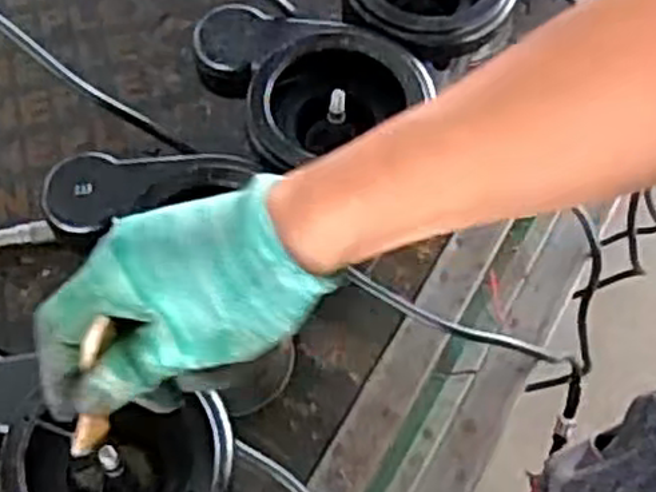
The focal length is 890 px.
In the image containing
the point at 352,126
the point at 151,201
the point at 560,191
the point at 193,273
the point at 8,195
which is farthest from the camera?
the point at 8,195

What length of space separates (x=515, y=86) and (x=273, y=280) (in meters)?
0.14

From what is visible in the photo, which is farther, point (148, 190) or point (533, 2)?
point (533, 2)

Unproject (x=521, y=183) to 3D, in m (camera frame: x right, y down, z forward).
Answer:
(0.087, -0.028, 0.407)

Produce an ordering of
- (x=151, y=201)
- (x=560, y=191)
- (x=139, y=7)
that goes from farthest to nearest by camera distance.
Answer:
(x=139, y=7)
(x=151, y=201)
(x=560, y=191)

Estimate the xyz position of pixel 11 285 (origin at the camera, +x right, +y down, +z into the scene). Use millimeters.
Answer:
(-247, 31, 679)

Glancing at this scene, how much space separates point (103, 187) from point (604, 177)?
27.5 cm

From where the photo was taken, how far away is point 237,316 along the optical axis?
375mm

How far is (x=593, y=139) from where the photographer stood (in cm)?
40.2

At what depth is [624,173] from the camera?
16.37 inches

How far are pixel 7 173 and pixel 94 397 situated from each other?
0.39 m

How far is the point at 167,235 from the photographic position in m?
0.38

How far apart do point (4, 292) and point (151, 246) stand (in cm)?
35.3

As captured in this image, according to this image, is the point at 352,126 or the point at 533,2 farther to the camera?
the point at 533,2

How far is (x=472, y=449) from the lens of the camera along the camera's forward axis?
628 millimetres

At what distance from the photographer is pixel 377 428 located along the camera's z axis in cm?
64.1

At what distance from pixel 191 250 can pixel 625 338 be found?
1187 millimetres

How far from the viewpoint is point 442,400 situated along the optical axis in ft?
2.12

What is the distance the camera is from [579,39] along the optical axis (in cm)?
40.2

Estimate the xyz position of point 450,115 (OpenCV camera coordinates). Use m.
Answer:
(0.053, -0.056, 0.390)

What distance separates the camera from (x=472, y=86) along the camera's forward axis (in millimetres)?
399

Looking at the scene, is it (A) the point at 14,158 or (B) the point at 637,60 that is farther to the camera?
(A) the point at 14,158

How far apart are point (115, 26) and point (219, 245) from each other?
476 mm
